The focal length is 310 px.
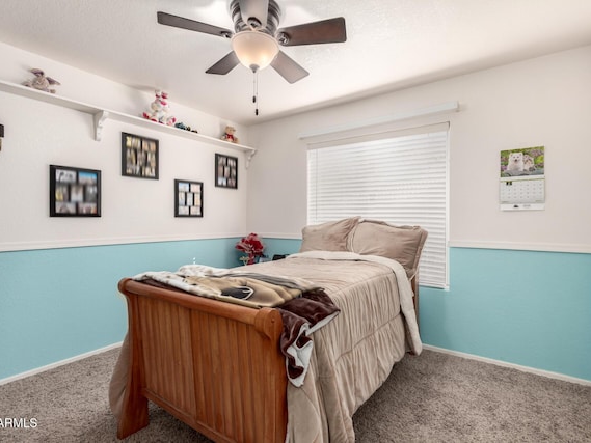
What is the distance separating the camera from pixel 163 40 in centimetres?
222

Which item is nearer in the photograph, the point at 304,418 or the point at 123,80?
the point at 304,418

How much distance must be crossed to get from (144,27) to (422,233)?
250cm

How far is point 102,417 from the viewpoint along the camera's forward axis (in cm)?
186

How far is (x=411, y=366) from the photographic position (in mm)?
2506

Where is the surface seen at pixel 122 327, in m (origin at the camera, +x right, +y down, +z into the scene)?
(-1.63, 1.00, 2.96)

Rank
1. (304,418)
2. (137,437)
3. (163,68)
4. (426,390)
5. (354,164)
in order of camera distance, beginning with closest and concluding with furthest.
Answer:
1. (304,418)
2. (137,437)
3. (426,390)
4. (163,68)
5. (354,164)

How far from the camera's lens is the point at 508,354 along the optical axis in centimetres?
253

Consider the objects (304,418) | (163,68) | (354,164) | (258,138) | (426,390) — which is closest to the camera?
(304,418)

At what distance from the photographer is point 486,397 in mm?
2068

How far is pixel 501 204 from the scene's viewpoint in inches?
101

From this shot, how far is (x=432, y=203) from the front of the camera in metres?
2.91

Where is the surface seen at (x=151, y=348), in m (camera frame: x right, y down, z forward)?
(-0.79, 0.69, 1.72)

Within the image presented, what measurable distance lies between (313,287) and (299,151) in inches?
100

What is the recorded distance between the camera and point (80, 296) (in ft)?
8.71

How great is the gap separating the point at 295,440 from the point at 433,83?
2975 millimetres

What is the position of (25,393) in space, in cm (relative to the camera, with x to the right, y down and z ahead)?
(-181, 115, 211)

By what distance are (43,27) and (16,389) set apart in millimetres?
2451

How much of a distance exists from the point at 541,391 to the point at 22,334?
3737 mm

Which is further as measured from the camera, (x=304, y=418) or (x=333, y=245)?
(x=333, y=245)

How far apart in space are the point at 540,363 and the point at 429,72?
249cm

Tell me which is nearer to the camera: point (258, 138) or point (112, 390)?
point (112, 390)

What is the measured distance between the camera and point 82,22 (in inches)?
79.5
